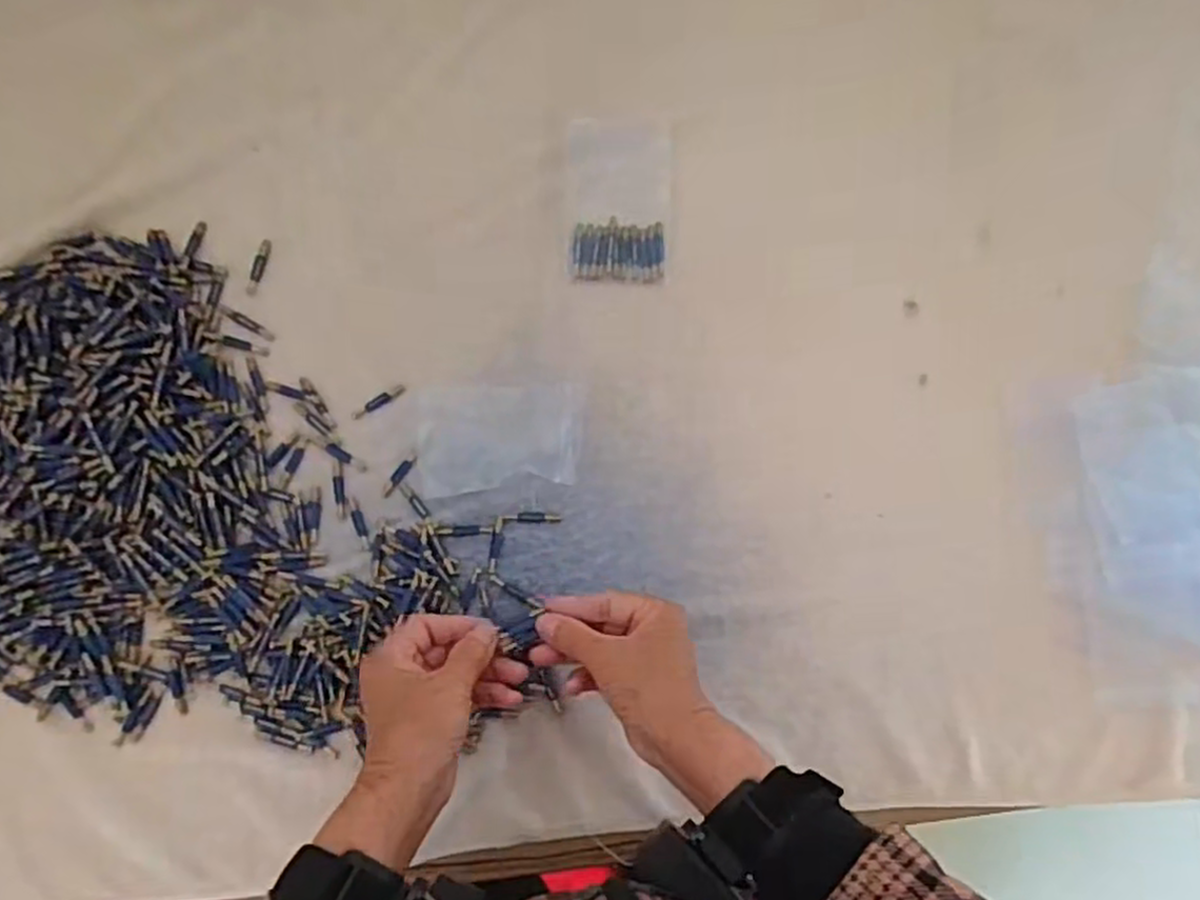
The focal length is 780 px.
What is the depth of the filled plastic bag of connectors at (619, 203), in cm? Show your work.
Edge pixels: (619, 123), (619, 283)
Actual span: about 11.9 cm
Span in the image = 283 - 123 = 160 px
Depth = focal length * actual span / span in the image = 780 * 11.9 / 160 = 58.0 cm
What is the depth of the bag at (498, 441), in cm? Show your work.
Edge pixels: (415, 439), (578, 439)
Actual span: about 11.3 cm
Span in the image = 578 - 415 = 163 px
Depth = focal length * actual span / span in the image = 780 * 11.3 / 163 = 54.1 cm
